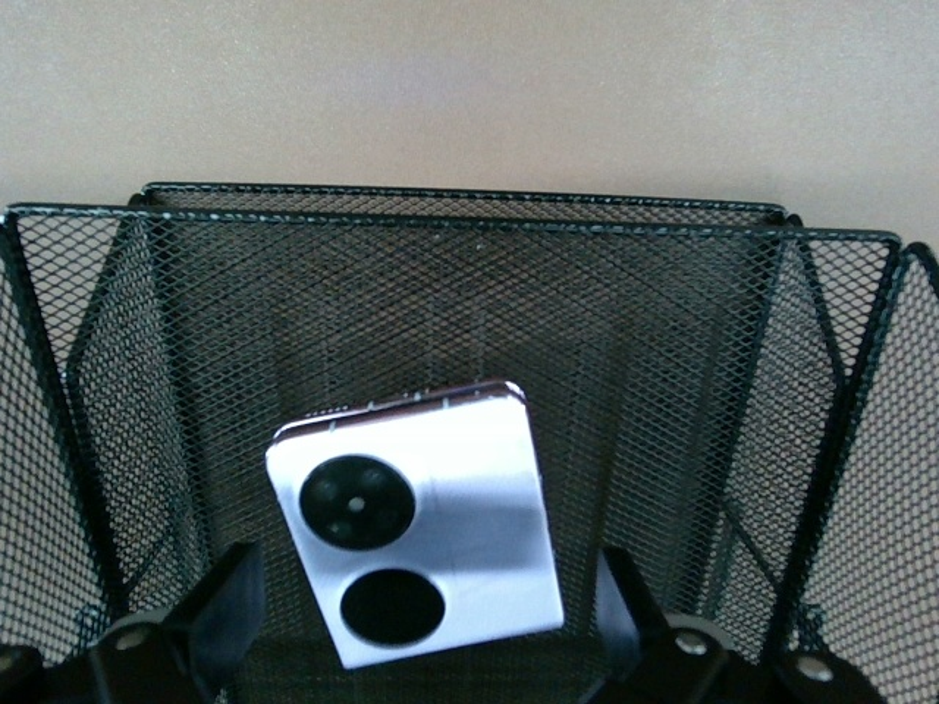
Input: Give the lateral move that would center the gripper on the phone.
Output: 0.3 inches left
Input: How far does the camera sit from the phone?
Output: 6.1 inches
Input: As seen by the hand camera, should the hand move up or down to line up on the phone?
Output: up
